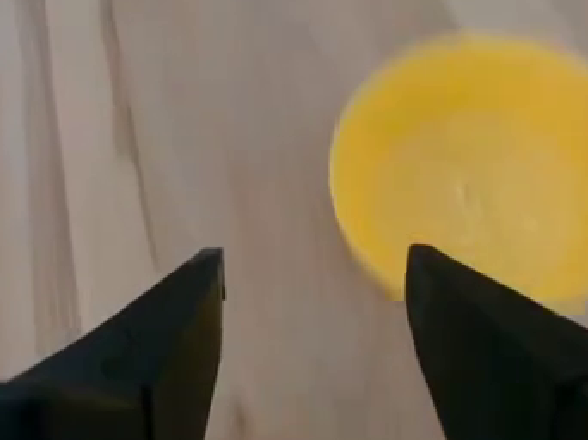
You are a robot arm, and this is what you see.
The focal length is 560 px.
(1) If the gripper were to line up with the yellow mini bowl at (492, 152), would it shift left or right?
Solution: Right
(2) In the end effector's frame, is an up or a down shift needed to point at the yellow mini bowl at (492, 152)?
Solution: Down
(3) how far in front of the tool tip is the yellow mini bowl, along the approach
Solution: 152 mm
